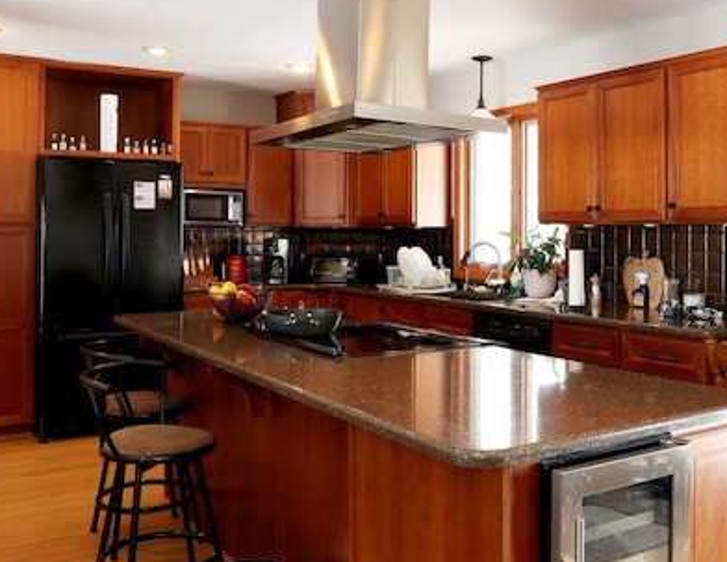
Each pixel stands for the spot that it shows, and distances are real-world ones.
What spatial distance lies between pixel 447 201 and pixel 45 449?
3.07 metres

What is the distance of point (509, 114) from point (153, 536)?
347 cm

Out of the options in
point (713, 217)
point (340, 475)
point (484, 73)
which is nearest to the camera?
point (340, 475)

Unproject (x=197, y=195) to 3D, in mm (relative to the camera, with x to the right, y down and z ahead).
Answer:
(-1227, -640, 6136)

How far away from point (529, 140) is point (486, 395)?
3.51 metres

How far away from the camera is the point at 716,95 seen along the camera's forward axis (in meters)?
3.59

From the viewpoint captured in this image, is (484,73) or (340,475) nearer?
(340,475)

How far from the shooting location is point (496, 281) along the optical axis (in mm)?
5415

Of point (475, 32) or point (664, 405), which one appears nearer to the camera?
point (664, 405)

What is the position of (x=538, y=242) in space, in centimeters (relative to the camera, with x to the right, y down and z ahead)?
(111, -25, 510)

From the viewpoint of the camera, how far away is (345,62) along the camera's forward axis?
123 inches

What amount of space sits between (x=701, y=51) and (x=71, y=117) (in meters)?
4.20

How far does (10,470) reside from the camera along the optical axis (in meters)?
4.70

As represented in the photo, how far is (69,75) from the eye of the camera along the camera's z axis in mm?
5740

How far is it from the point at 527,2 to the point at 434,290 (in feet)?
7.02

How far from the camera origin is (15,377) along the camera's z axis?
5.35 metres

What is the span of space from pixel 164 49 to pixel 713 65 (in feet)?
10.7

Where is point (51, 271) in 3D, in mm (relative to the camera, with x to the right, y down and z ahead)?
(-1922, -64, 5189)

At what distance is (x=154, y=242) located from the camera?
5.49m

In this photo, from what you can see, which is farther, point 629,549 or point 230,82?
point 230,82

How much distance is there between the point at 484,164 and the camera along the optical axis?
5.65 m

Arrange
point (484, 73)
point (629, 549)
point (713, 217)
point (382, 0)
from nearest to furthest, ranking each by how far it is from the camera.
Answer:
point (629, 549) → point (382, 0) → point (713, 217) → point (484, 73)

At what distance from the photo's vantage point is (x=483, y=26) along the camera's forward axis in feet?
14.4
